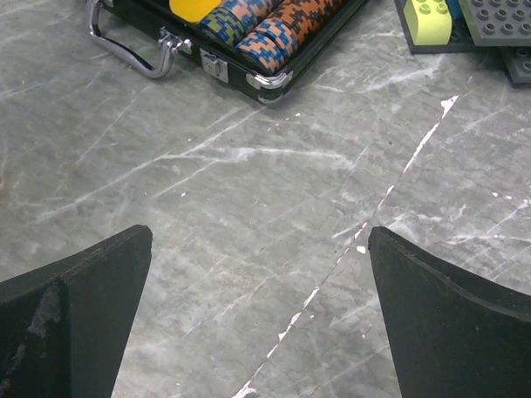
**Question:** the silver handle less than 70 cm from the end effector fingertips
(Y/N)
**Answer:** Y.

